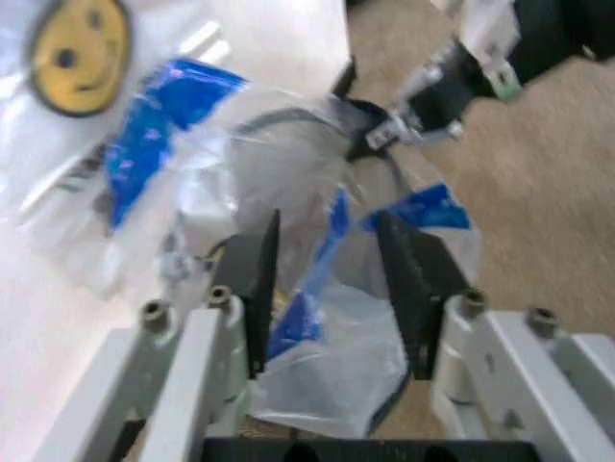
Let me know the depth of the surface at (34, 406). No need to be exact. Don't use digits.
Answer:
four hundred twenty-seven millimetres
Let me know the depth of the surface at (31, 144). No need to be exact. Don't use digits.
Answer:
three hundred twenty-one millimetres
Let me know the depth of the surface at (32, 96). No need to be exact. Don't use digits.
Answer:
three hundred thirteen millimetres
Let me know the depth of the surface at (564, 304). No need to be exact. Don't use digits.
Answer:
four hundred eighty-three millimetres
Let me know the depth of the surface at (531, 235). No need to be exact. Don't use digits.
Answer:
five hundred thirty-nine millimetres
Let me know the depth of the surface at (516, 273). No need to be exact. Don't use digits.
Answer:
five hundred eighteen millimetres
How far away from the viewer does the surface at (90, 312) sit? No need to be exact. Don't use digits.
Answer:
four hundred fifty millimetres
